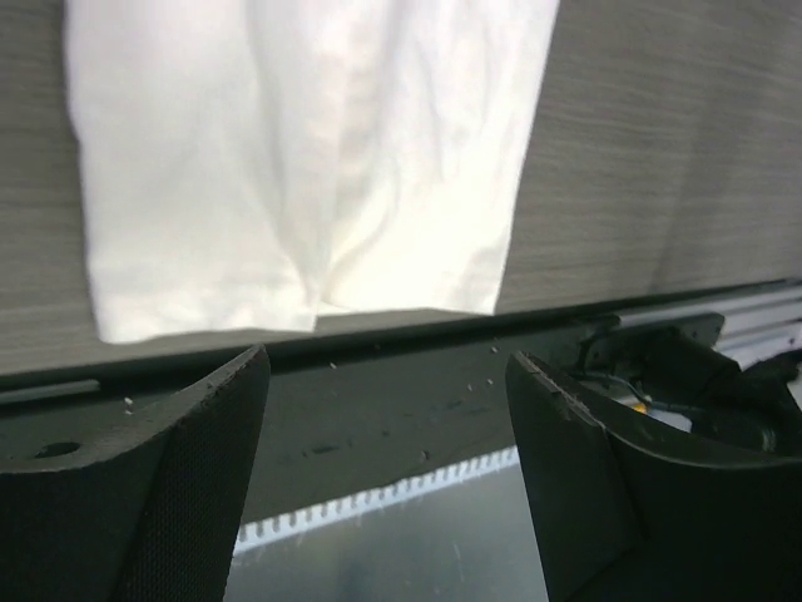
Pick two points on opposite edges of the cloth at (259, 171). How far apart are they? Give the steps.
Real size ≈ 22.4 cm
Edge pixels: (82, 171), (520, 171)
Apparent size = 520 - 82 = 438 px
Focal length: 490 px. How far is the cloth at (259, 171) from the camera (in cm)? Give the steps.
Distance from the camera = focal length × real size / apparent size = 490 × 22.4 / 438 = 25.1 cm
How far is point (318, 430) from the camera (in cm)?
30.2
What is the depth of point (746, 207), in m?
0.441
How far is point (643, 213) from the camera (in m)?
0.373
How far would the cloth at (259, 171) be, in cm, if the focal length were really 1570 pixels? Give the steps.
Distance from the camera = focal length × real size / apparent size = 1570 × 22.4 / 438 = 80.3 cm
